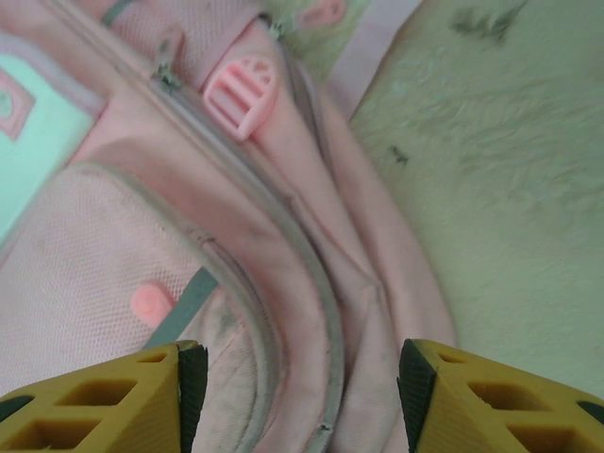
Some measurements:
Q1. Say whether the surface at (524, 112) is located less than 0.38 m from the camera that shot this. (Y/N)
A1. Y

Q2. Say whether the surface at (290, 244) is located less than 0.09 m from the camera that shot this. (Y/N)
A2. N

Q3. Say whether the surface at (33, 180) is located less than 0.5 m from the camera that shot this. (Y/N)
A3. Y

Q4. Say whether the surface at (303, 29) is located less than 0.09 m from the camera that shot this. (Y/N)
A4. N

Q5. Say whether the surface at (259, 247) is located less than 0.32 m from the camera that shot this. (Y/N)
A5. Y

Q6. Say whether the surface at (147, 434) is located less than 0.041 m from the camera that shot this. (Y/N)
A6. N

